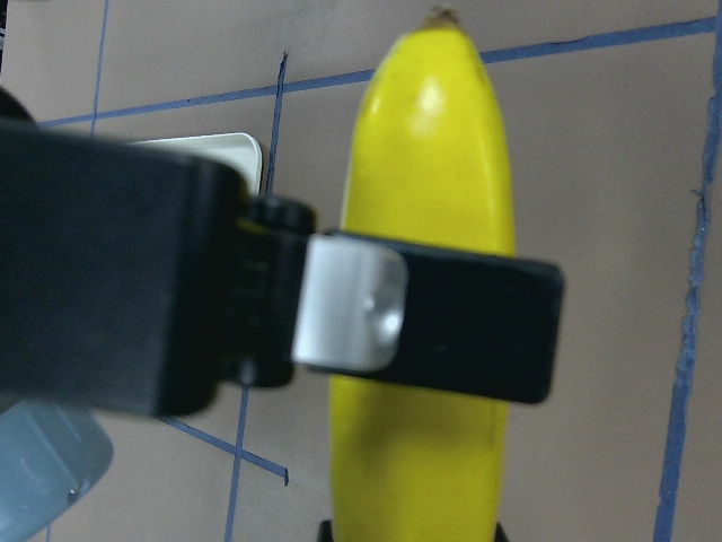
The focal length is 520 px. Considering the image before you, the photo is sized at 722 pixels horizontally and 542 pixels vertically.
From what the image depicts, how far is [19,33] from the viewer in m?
0.997

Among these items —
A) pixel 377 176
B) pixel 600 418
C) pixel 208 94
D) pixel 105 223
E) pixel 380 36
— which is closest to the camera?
pixel 105 223

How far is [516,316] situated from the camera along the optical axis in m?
0.081

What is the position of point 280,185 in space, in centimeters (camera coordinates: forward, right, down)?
(56.0, -8.8, -9.0)

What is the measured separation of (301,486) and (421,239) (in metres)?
0.471

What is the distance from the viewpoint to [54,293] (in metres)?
0.069

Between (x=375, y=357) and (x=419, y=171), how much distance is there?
0.043 meters

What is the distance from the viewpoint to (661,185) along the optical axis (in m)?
0.348

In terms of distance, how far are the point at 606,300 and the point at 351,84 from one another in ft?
1.014

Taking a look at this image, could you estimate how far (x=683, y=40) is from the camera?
346mm

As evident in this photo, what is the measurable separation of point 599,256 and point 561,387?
0.322 feet

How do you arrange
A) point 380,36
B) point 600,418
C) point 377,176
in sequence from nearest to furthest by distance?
point 377,176 → point 600,418 → point 380,36

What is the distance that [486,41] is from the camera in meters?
0.429

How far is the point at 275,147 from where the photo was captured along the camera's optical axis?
568 millimetres

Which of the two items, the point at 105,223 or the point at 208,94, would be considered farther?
the point at 208,94

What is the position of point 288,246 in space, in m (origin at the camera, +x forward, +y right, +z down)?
(0.082, -0.012, -0.004)

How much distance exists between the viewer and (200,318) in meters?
0.072

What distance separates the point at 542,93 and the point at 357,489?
14.40 inches

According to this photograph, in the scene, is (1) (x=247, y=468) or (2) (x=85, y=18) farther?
(2) (x=85, y=18)

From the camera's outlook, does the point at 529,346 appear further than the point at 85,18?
No

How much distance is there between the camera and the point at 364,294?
0.080 metres

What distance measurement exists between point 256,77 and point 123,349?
0.577 m

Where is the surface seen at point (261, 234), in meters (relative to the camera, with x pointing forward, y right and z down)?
(0.080, -0.016, -0.005)
